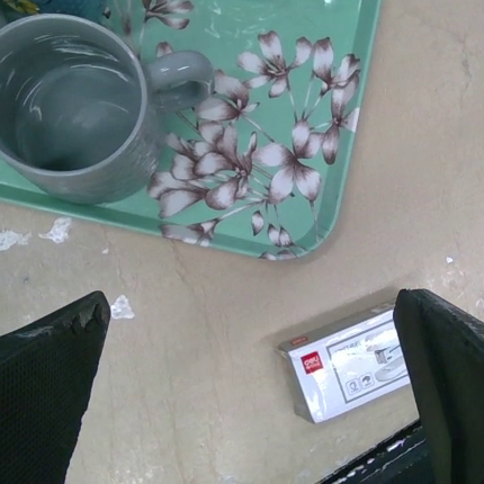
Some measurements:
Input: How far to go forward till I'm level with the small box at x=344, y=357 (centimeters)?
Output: 7
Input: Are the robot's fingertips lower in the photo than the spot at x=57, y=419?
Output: no
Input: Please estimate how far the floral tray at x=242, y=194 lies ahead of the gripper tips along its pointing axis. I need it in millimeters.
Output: 172
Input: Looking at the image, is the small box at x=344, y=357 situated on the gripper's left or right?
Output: right
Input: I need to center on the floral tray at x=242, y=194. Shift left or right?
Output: left
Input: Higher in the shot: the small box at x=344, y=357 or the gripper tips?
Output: the gripper tips
